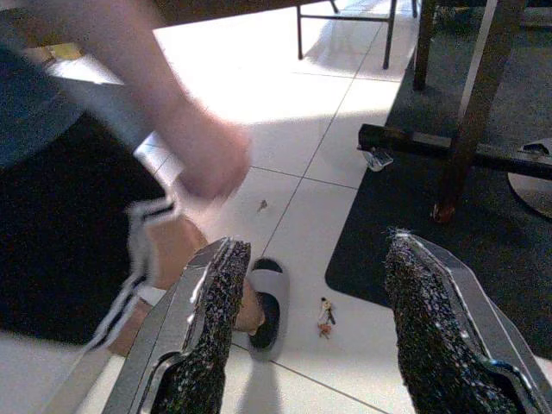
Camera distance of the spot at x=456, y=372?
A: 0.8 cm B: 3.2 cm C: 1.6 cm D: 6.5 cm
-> D: 6.5 cm
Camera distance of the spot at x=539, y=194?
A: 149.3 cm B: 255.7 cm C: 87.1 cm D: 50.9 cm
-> C: 87.1 cm
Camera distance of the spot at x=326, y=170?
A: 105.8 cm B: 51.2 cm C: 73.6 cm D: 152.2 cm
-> A: 105.8 cm
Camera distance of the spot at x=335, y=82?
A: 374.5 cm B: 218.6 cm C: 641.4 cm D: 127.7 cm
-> D: 127.7 cm
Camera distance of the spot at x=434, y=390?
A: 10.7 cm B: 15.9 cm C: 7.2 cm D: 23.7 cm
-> C: 7.2 cm
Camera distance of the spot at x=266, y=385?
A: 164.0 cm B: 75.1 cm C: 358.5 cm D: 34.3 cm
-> B: 75.1 cm
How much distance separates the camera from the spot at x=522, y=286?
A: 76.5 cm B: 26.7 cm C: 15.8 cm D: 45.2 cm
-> A: 76.5 cm
